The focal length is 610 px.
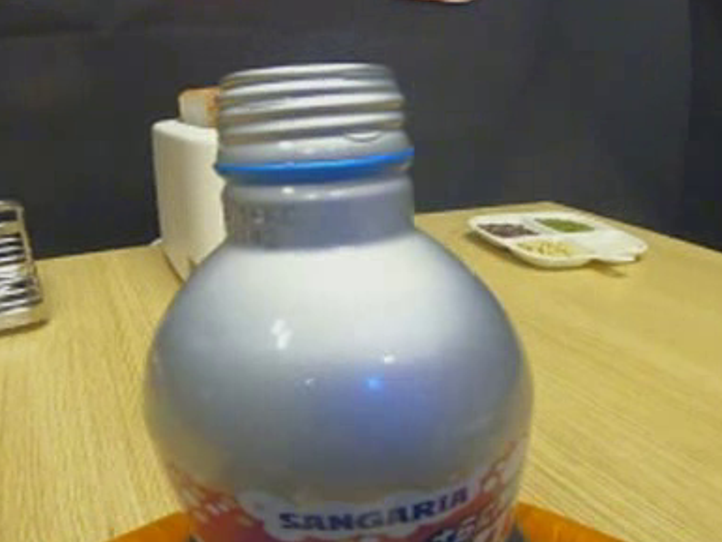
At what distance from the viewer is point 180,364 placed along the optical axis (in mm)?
85

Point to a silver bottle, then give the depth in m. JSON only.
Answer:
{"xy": [340, 389], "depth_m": 0.078}

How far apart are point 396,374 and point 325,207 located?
28mm

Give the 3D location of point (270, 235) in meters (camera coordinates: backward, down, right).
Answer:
(-0.087, -0.006, -0.013)

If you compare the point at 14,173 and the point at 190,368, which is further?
the point at 14,173

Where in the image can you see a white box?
[186, 192]

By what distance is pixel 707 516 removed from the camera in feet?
0.625

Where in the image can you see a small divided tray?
(557, 239)

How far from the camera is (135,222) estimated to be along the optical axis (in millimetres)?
567

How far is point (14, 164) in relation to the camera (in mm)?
503

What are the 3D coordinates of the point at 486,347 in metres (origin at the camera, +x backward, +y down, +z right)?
(-0.089, 0.013, 0.019)

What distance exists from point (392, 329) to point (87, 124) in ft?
1.754

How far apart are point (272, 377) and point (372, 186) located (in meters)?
0.033

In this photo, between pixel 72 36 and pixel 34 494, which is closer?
pixel 34 494

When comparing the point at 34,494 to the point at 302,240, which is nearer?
the point at 302,240

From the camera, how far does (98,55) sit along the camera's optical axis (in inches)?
19.53

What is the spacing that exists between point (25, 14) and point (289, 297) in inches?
21.37

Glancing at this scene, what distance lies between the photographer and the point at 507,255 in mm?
497

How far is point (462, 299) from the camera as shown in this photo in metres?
0.090

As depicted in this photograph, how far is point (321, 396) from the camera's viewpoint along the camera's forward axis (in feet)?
0.256
